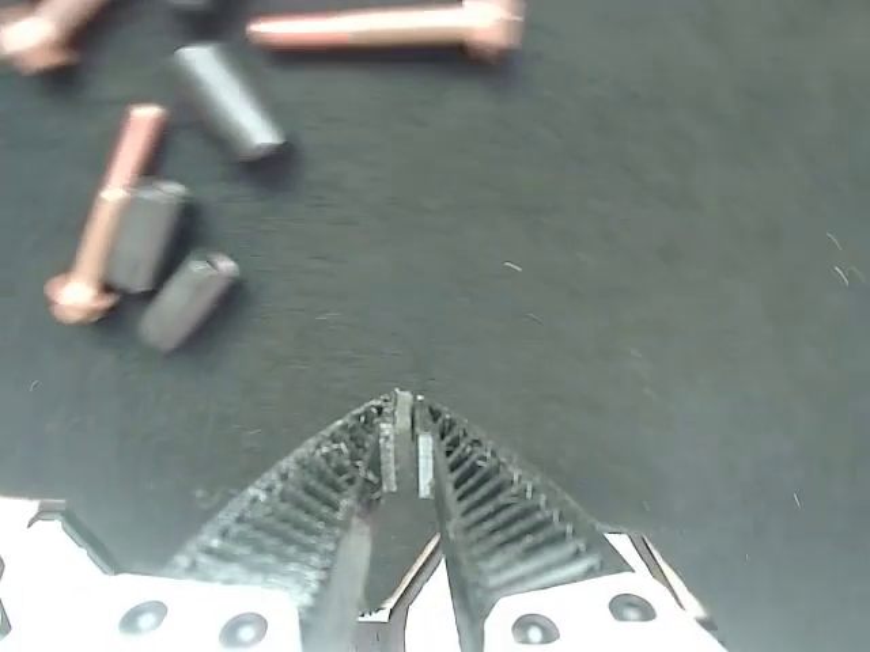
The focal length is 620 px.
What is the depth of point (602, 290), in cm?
21.1
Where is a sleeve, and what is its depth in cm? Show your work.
Position in the image: (233, 102)
Edge pixels: (201, 117), (251, 84)
Span in the image = √((251 − 201)² + (117 − 84)²) = 60 px
True span ≈ 1.9 cm
Depth = focal length × true span / span in the image = 620 × 1.9 / 60 = 19.6 cm
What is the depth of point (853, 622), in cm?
24.1
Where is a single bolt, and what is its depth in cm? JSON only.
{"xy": [388, 27], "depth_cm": 18.3}
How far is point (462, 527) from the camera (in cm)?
9.3
